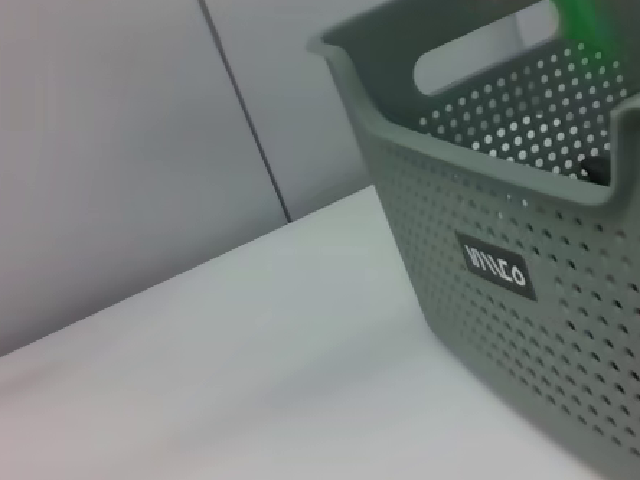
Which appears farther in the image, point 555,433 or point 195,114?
point 195,114

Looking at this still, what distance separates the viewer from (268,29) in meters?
0.77

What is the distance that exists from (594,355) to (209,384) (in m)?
0.31

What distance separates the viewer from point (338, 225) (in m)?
0.74

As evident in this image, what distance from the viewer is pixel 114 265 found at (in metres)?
0.79

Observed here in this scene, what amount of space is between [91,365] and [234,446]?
0.665 feet

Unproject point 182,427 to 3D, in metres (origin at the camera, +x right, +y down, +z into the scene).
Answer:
(-0.084, 0.115, 0.550)

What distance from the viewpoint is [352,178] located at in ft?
2.73

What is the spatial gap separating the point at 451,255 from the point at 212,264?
38.0cm

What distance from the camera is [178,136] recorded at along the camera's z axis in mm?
776

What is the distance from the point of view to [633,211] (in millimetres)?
261

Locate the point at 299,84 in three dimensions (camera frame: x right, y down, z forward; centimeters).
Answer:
(-1.9, -14.2, 79.1)

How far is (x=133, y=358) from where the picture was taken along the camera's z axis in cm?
65.6

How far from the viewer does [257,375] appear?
1.869ft

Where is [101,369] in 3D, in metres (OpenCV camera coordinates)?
(-0.159, 0.095, 0.658)

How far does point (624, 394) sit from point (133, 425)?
346 mm

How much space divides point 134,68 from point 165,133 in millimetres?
61

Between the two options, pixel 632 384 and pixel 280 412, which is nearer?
pixel 632 384

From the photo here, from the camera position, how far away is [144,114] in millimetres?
763

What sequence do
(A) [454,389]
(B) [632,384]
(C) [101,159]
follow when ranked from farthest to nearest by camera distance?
(C) [101,159], (A) [454,389], (B) [632,384]

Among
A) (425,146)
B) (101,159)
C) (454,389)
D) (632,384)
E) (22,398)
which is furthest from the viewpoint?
(101,159)

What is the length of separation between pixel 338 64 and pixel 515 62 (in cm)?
16.5

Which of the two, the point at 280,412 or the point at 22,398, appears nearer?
the point at 280,412
